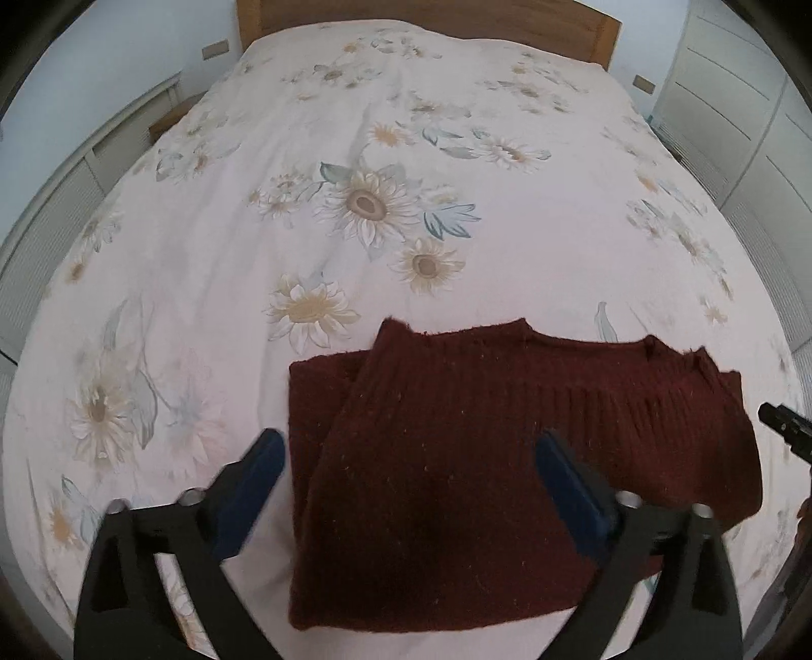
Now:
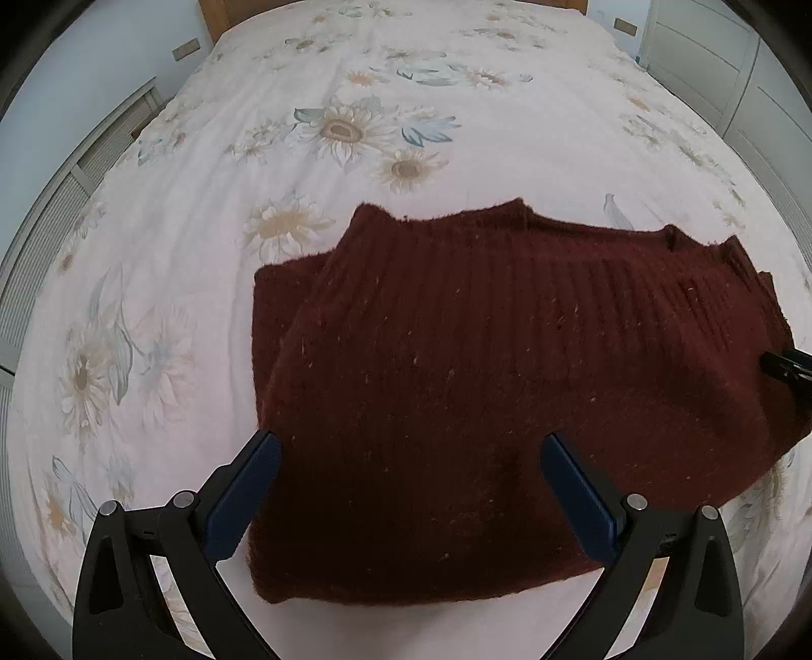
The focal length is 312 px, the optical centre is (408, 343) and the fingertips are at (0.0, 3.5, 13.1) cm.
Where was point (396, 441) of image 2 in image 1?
[410, 522]
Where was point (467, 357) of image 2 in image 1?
[466, 467]
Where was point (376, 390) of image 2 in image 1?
[398, 486]
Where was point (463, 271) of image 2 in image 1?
[470, 391]
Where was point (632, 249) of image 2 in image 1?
[611, 364]
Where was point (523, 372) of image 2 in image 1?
[507, 480]
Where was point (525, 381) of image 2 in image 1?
[507, 482]
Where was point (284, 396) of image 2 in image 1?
[326, 491]
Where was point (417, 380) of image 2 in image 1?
[427, 483]
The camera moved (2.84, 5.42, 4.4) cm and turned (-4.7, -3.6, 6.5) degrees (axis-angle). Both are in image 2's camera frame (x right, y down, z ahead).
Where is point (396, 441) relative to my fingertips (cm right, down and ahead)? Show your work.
Match in image 1: (410, 522)
Lens distortion: noticeable, but triangulation still works here
With the camera's turn undone = (410, 522) rotated by (4.7, 3.6, -6.5) degrees = (447, 488)
Disparity in x = 447 - 396 = 51 px
Pixels from centre = 447 - 408 = 39 px
Depth = (focal length * move right - pixels from centre * move ahead) / disparity = (312 * 2.84 - 39 * 4.4) / 51 = (886.08 - 171.6) / 51 = 714.48 / 51 = 14.0 cm
Right of the camera ≈ -0.6 cm
Down from the camera ≈ 4.6 cm
From the fingertips = (right, down, depth) - fingertips = (-0.6, 4.6, 14.0) - (0.0, 3.5, 13.1) = (-0.6, 1.1, 0.9) cm
Between the fingers? maybe
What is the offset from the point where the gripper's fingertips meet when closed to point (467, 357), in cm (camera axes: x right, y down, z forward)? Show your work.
Match in image 1: (466, 467)
Lens distortion: too large to triangulate
Depth by eye ≈ 15.3 cm
Right of the camera = (x - centre x) * depth / focal length = (467 - 408) * 15.3 / 312 = 2.9 cm
Down from the camera = (y - centre y) * depth / focal length = (357 - 343) * 15.3 / 312 = 0.7 cm
From the fingertips = (right, down, depth) - fingertips = (2.9, 0.7, 15.3) - (0.0, 3.5, 13.1) = (2.9, -2.8, 2.2) cm
Between the fingers? no
